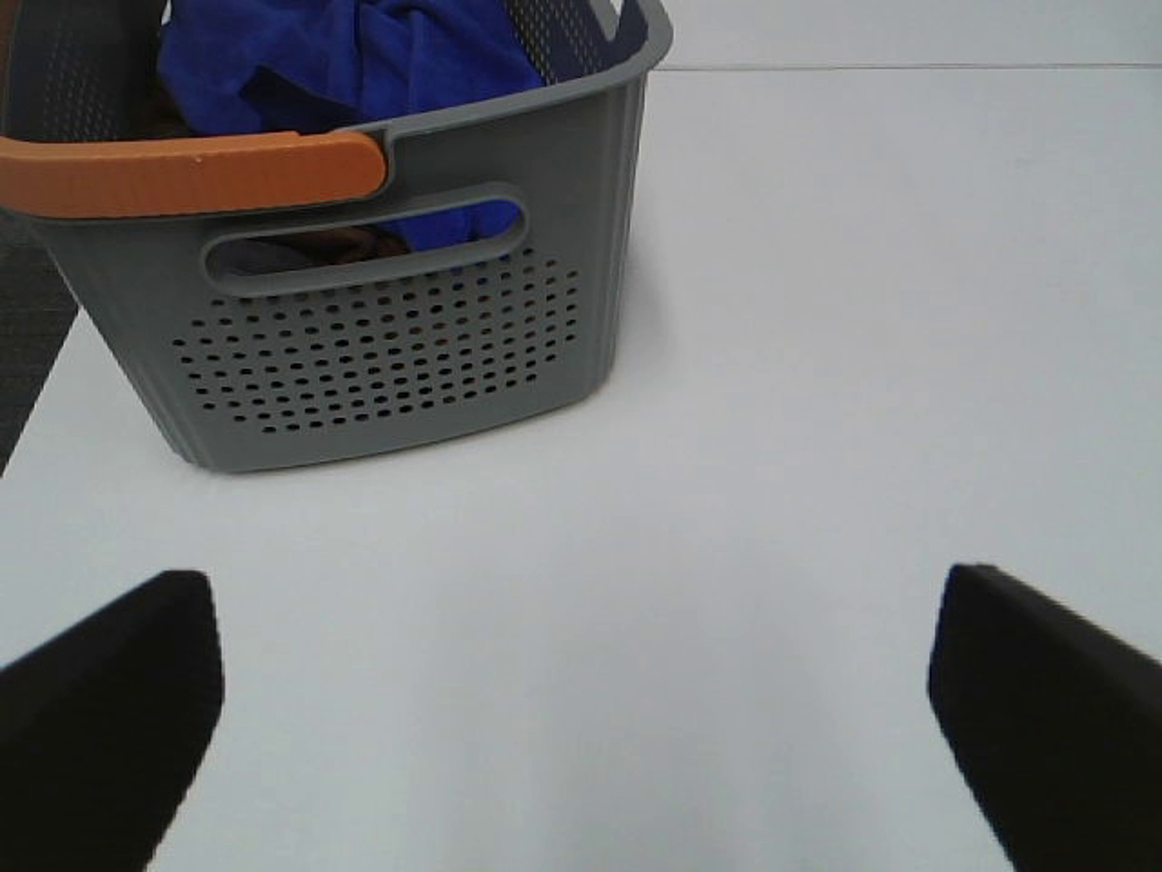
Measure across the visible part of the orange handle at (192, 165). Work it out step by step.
Physical size ≈ 2.4 cm
Opposite edges: (192, 139), (193, 214)
Size in pixels = √((193 - 192)² + (214 - 139)²) = 75 px
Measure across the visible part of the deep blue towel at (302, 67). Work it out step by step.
Physical size ≈ 21.2 cm
Opposite edges: (160, 67), (531, 67)
Size in pixels = 531 - 160 = 371 px
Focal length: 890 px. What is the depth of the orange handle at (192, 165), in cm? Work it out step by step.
Depth = focal length × physical size / size in pixels = 890 × 2.4 / 75 = 28.5 cm
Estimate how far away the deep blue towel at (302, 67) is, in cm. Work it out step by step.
Depth = focal length × physical size / size in pixels = 890 × 21.2 / 371 = 50.9 cm
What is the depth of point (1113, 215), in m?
0.579
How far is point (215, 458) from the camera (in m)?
0.428
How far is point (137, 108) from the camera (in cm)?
53.5
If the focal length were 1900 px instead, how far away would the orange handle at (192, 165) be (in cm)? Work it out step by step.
Depth = focal length × physical size / size in pixels = 1900 × 2.4 / 75 = 60.8 cm
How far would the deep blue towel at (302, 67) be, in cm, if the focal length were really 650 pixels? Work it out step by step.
Depth = focal length × physical size / size in pixels = 650 × 21.2 / 371 = 37.1 cm
